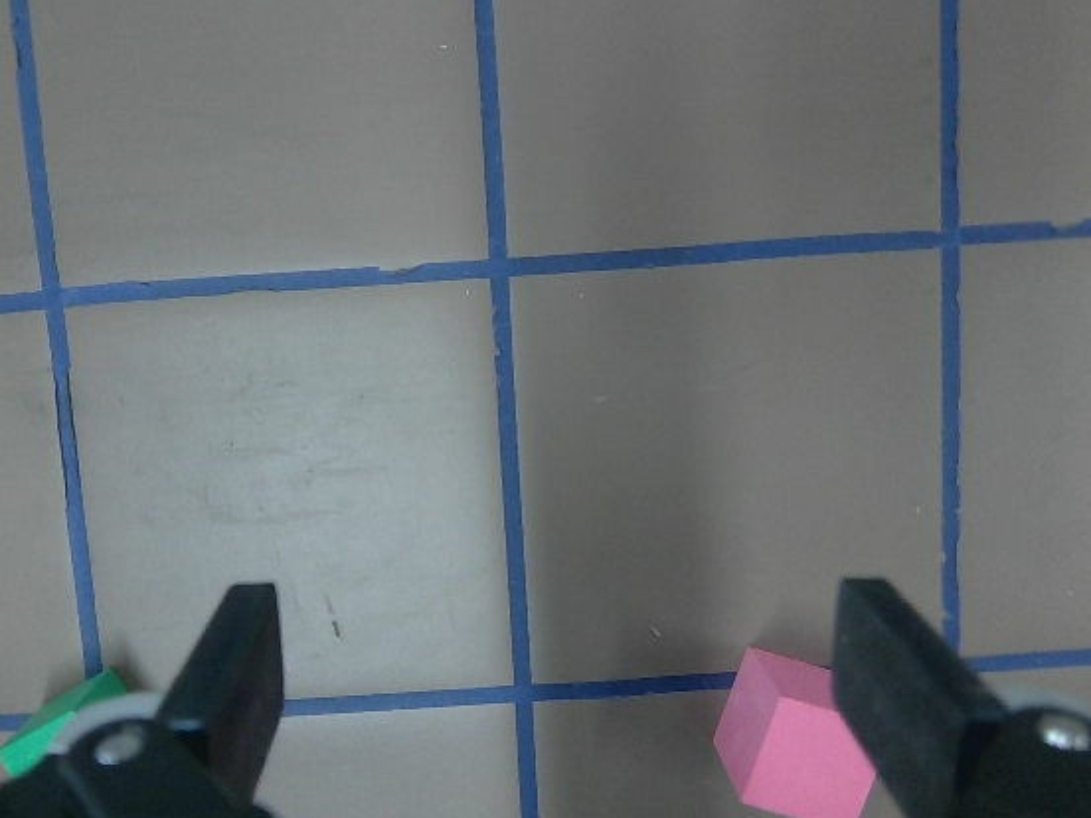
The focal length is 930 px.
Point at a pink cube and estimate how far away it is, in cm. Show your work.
Pixel: (793, 757)
Edge pixels: (778, 813), (820, 669)
Size in pixels = √((820 − 778)² + (813 − 669)²) = 150 px
True size ≈ 7.7 cm
Distance = focal length × true size ÷ size in pixels = 930 × 7.7 ÷ 150 = 47.7 cm
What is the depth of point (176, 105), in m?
0.480
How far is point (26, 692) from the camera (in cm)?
51.7
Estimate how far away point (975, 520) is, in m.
0.506
